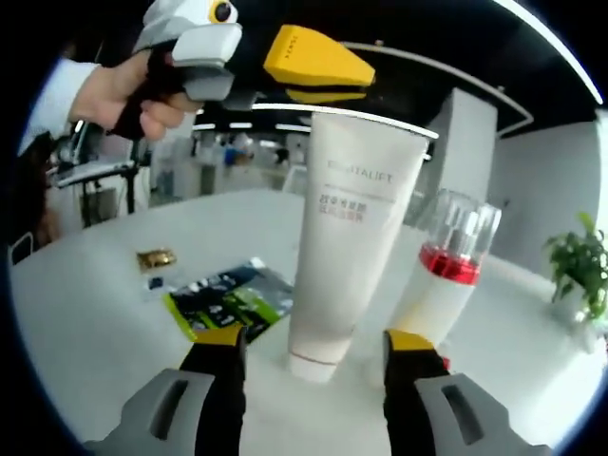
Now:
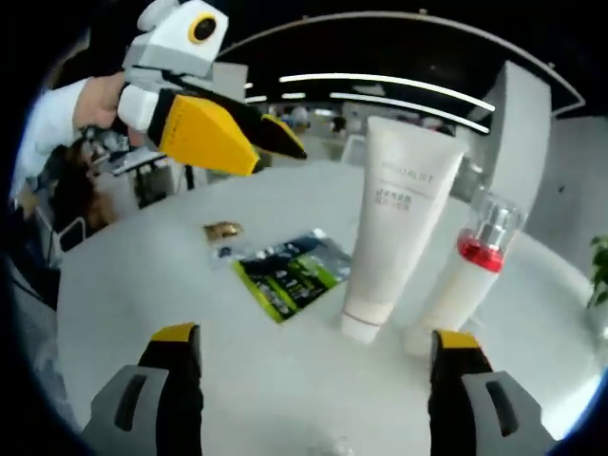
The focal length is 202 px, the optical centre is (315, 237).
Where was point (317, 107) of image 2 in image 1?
[262, 138]
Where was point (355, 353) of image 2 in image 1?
[312, 396]
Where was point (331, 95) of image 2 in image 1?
[276, 126]
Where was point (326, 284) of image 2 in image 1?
[267, 319]
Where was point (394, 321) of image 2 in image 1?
[353, 354]
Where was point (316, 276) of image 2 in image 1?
[255, 311]
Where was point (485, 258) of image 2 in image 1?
[456, 271]
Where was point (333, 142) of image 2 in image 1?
[275, 173]
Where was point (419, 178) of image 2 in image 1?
[375, 177]
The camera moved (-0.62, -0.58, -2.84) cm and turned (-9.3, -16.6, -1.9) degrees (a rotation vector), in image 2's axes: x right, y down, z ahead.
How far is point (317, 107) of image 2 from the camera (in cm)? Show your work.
Same point in image 1: (262, 138)
Lens distortion: too large to triangulate
Depth: about 433.4 cm
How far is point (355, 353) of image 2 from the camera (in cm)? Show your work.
Same point in image 1: (312, 396)
Lens distortion: too large to triangulate
Depth: about 16.6 cm
